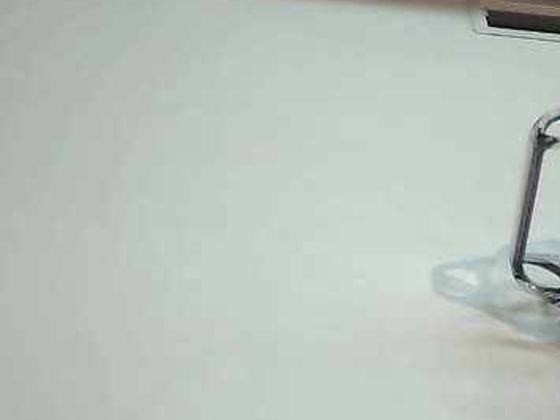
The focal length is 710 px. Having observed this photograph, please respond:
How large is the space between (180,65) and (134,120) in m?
0.087

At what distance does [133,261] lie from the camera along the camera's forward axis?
13.59 inches

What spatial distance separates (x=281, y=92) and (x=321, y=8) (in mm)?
176

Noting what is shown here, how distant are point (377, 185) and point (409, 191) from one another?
1.8 centimetres

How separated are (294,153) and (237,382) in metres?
0.179

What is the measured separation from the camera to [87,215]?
1.227 feet

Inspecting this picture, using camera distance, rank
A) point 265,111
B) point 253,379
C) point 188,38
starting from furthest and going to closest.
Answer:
point 188,38, point 265,111, point 253,379

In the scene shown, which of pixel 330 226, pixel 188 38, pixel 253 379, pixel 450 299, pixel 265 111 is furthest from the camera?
pixel 188 38

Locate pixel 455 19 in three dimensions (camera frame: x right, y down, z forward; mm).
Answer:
(158, -172, 636)

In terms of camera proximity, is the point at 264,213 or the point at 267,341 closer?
the point at 267,341

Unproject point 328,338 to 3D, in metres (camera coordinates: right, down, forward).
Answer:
(0.021, 0.055, 0.305)

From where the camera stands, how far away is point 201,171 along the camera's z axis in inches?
16.20

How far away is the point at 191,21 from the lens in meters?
0.597

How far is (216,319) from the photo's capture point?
313 millimetres

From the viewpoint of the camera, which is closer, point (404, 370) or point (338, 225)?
point (404, 370)

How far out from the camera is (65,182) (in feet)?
1.307

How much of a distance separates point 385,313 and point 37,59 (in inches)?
13.04

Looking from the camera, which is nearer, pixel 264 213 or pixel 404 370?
pixel 404 370

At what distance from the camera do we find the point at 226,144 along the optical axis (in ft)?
1.436

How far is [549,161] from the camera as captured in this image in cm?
43.3

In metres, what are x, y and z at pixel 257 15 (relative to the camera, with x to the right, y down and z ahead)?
(-0.018, -0.166, 0.619)

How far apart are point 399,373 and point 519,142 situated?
223 mm

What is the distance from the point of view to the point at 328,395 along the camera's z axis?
279 mm
